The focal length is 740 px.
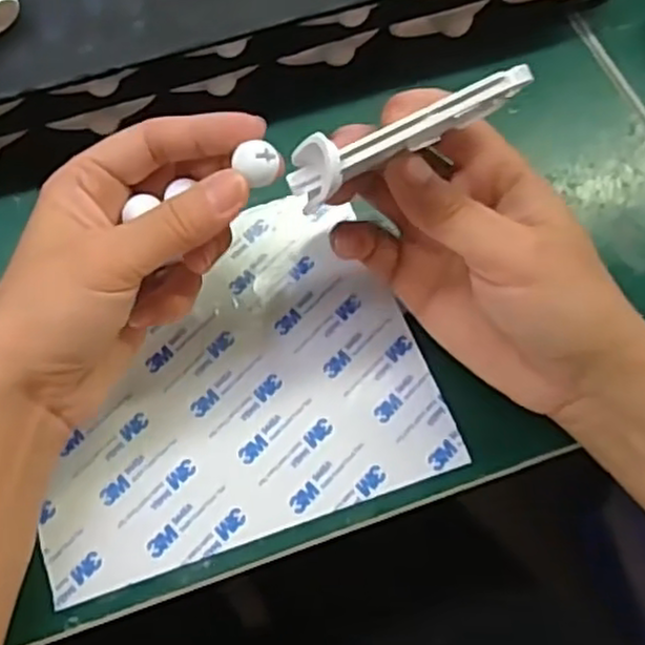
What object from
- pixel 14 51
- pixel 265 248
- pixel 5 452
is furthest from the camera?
pixel 265 248

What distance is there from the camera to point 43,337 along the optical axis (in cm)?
23.7

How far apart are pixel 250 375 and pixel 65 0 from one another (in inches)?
7.26

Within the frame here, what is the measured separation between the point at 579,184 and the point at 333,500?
0.622 feet

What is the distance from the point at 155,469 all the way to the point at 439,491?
0.378 ft

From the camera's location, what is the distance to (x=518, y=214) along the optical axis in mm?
284

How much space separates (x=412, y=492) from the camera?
12.59 inches

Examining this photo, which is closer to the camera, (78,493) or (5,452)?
(5,452)

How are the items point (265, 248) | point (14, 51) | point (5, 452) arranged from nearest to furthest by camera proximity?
point (5, 452) → point (14, 51) → point (265, 248)

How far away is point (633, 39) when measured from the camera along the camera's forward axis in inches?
15.82

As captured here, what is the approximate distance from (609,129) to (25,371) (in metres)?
0.300

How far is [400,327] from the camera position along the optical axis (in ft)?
1.110

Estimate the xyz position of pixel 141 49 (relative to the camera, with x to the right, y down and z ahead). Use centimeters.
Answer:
(-7.8, -11.7, 30.1)

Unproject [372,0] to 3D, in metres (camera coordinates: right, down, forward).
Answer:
(0.021, -0.141, 0.320)

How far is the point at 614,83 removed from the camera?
393 millimetres

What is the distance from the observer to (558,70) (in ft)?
1.291

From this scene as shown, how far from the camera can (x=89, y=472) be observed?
30.4 centimetres

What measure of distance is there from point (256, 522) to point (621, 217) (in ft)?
0.702

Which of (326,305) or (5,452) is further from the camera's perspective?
(326,305)

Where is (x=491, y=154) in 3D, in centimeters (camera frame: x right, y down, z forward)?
(6.2, -6.4, 29.1)

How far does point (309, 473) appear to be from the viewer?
0.315 meters

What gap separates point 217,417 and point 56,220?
0.112 meters
